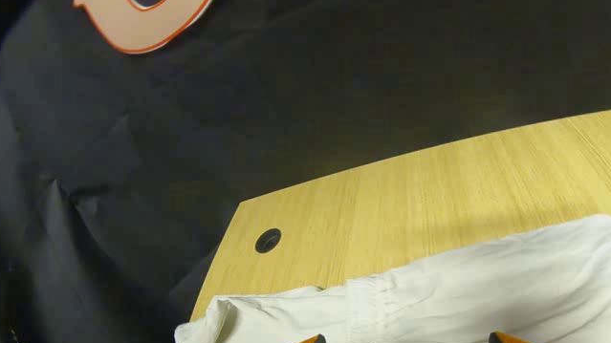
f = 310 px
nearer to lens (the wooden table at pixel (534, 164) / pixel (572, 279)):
pixel (572, 279)
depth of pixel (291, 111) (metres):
0.486
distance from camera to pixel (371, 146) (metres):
0.527
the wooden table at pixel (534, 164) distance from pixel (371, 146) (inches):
10.8
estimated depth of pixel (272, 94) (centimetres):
46.2
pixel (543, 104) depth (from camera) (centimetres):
36.7
